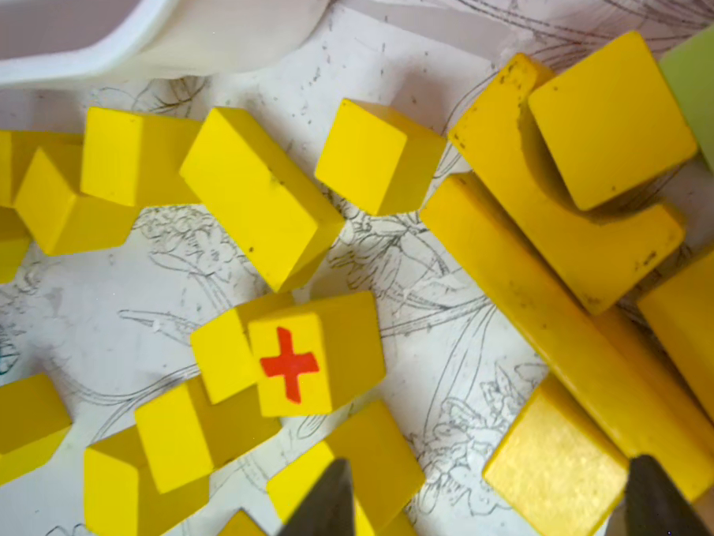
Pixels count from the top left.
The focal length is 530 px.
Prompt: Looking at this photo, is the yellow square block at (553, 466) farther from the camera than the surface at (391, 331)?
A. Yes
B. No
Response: B

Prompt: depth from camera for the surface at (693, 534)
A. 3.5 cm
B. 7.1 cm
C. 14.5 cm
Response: B

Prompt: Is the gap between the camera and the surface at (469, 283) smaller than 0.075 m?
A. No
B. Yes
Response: A

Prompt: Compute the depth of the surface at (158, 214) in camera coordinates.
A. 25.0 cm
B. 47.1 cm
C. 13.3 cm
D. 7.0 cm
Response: A

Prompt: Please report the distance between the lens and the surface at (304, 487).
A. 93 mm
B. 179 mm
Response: B

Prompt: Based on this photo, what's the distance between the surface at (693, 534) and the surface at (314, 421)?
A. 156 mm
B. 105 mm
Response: A

